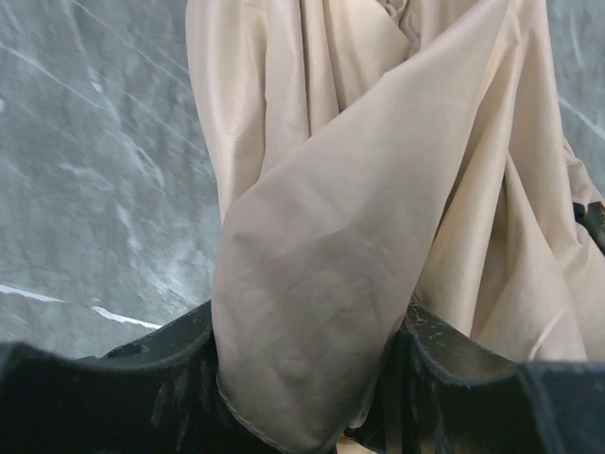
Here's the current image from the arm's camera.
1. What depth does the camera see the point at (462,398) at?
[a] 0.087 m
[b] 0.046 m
[b] 0.046 m
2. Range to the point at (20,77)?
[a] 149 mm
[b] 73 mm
[a] 149 mm
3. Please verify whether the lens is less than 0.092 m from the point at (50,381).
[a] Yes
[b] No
[a] Yes
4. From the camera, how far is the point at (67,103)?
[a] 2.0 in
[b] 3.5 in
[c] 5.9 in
[c] 5.9 in
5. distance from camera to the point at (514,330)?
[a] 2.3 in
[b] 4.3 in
[b] 4.3 in
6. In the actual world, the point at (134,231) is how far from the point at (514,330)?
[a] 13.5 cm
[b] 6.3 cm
[a] 13.5 cm
